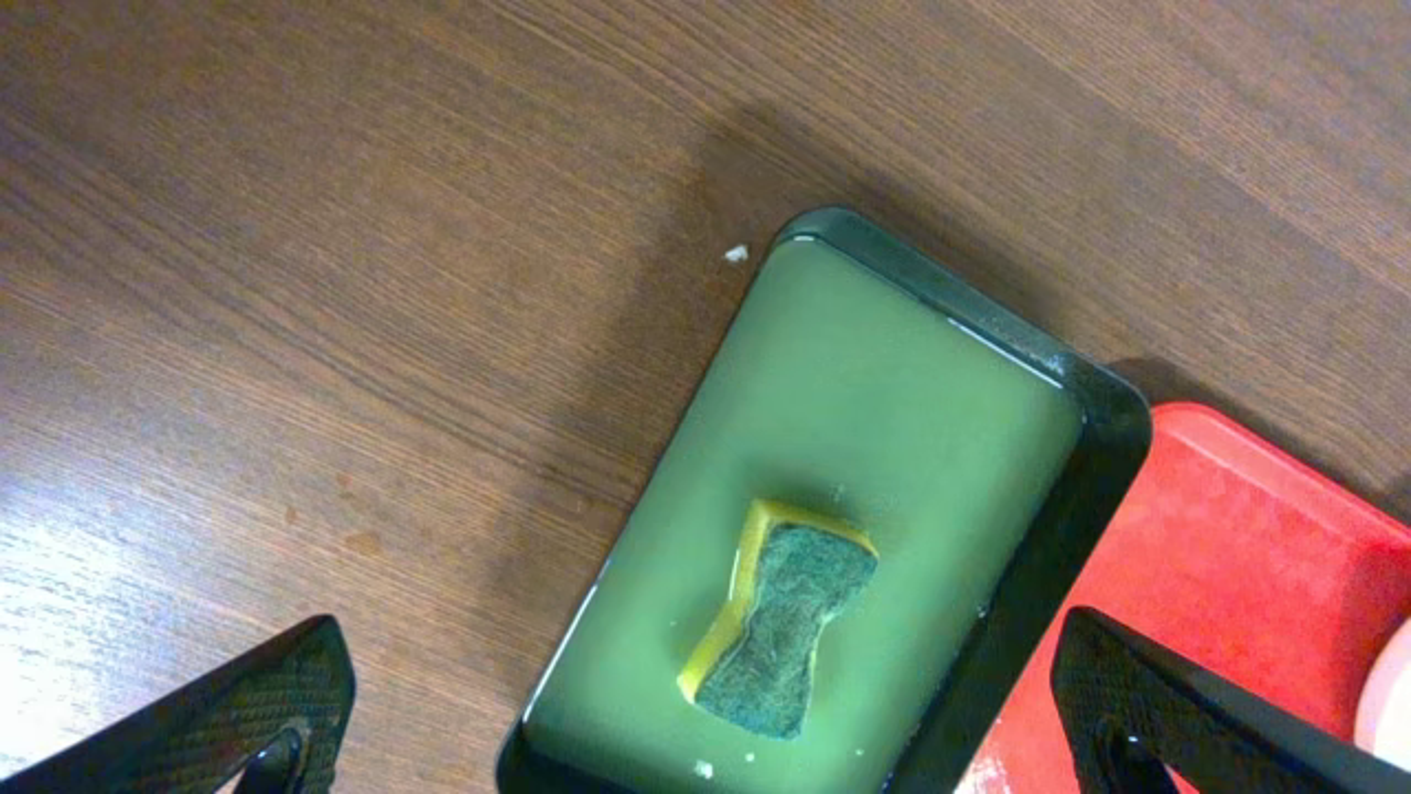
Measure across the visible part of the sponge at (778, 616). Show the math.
True span ≈ 9.4 cm
Edge pixels: (733, 724), (821, 517)
Span in the image = sqrt((821 - 733)^2 + (724 - 517)^2) = 225 px
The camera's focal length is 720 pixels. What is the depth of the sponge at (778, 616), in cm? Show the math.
Distance from the camera = focal length * true span / span in the image = 720 * 9.4 / 225 = 30.1 cm
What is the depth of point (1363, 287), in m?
0.358
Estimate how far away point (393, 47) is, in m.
0.278
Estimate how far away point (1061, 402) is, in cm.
33.4
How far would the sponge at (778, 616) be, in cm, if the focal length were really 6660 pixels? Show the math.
Distance from the camera = focal length * true span / span in the image = 6660 * 9.4 / 225 = 278.2 cm
